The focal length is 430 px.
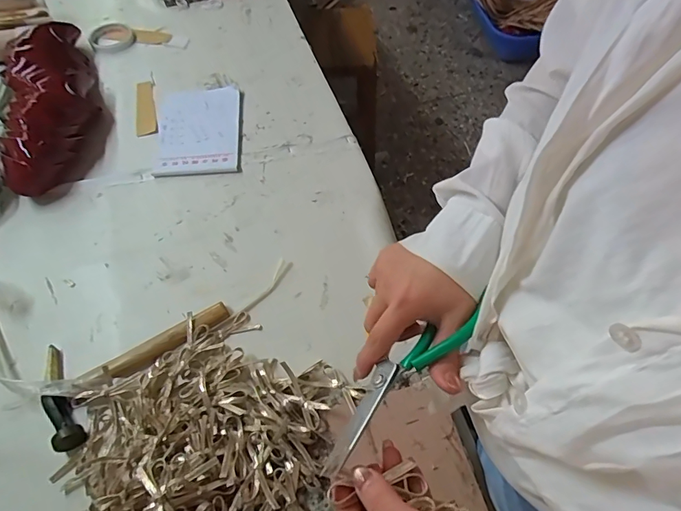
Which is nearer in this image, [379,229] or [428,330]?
[428,330]

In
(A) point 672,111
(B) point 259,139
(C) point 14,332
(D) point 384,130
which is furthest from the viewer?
(D) point 384,130

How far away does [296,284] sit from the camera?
642 mm

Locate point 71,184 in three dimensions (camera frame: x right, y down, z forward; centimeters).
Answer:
(-46.2, -12.1, 74.1)

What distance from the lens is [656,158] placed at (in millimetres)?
190

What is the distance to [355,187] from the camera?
29.16 inches

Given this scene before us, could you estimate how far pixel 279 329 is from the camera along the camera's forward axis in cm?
60.2

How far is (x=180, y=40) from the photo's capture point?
38.69 inches

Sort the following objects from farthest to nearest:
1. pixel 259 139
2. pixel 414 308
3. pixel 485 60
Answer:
pixel 485 60
pixel 259 139
pixel 414 308

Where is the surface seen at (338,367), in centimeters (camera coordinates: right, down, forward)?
(-0.3, 14.7, 56.9)

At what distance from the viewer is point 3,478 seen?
0.511 meters

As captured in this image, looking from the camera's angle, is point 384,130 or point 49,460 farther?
point 384,130

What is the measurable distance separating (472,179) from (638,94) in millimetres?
161

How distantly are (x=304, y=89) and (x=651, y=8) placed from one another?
75.9 centimetres

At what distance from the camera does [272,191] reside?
2.408 feet

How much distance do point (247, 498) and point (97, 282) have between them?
0.388 m

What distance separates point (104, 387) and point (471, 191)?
1.629 feet

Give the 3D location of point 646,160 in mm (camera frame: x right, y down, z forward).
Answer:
(137, -43, 194)

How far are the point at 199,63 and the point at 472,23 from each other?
5.822 feet

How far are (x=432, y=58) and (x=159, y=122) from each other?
1659 mm

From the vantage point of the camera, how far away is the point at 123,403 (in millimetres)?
539

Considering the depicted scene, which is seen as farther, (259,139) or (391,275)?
(259,139)

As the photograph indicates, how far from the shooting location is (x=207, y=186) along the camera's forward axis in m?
0.744
